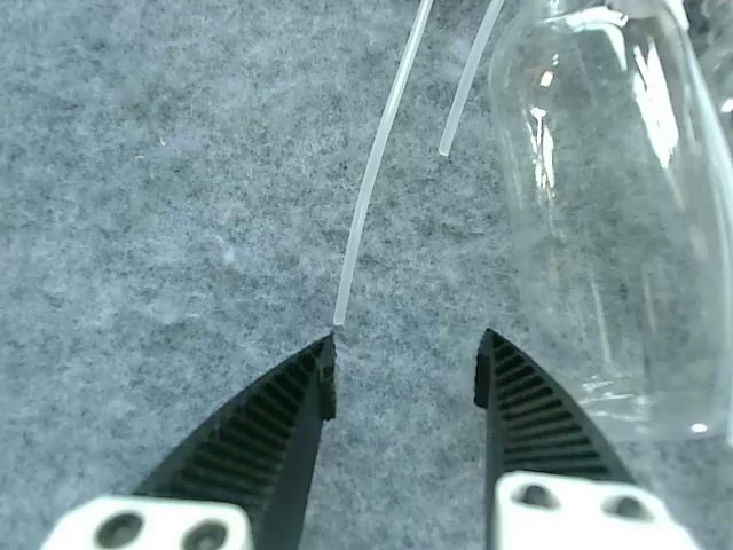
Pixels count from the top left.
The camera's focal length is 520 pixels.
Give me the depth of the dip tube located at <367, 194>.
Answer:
5.5 inches.
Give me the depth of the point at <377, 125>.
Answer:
5.5 inches.
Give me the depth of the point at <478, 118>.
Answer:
5.5 inches.
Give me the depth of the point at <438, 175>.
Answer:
5.4 inches.
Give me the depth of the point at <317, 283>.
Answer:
5.4 inches.
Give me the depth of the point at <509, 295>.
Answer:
5.3 inches.
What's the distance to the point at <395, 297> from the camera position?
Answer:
5.4 inches.
